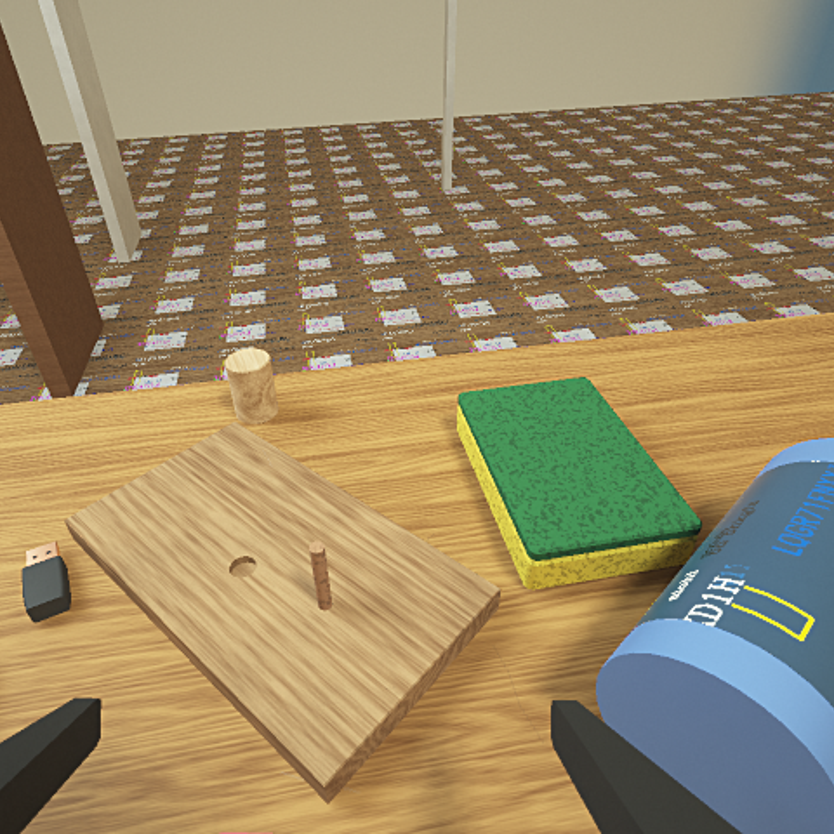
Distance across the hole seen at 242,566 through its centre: 1 centimeter
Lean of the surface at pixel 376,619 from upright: 90 deg
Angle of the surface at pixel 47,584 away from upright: 89 deg
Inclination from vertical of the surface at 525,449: 90 deg
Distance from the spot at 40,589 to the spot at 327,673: 12 centimeters
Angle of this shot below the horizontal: 37 deg
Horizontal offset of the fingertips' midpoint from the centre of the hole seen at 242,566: 10 centimeters
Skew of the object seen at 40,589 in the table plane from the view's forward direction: 30 deg
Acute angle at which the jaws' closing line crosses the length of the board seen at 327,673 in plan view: 42 deg
